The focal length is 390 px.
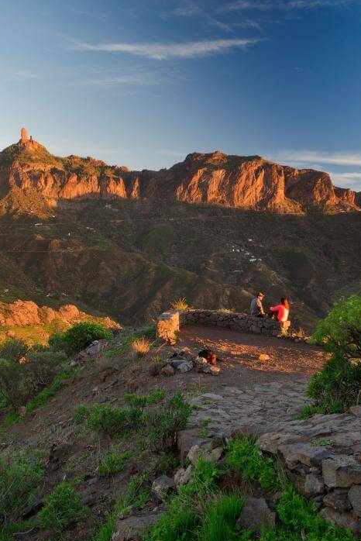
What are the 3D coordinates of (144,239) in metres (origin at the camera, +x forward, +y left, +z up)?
(76.27, 6.98, 5.88)

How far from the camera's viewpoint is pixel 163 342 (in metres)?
10.7

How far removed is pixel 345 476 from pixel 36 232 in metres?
73.8

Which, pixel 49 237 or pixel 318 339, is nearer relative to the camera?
pixel 318 339

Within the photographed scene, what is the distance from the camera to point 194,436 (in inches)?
173

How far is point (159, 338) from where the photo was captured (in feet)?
36.1

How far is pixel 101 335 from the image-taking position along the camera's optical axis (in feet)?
48.7

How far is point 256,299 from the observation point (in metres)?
13.6

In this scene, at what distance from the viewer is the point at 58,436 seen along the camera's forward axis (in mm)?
6942

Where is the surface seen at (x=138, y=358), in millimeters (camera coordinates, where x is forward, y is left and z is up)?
(9708, 1053, -2199)

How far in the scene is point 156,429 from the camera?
4.65 metres

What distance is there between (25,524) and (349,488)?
11.6ft

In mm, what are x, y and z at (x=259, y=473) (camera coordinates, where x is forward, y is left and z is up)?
(3197, -653, -1684)

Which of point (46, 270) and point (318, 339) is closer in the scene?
point (318, 339)

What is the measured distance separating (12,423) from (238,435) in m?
8.70

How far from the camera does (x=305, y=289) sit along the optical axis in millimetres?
62072

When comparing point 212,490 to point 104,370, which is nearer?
point 212,490

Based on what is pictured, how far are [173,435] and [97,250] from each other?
64250 millimetres

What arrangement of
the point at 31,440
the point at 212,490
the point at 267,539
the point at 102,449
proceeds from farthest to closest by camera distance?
the point at 31,440
the point at 102,449
the point at 212,490
the point at 267,539

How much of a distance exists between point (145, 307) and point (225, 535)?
5151 cm

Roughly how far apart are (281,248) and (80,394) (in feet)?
226

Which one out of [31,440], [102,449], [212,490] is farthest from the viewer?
[31,440]

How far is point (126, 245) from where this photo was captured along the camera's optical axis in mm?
74371
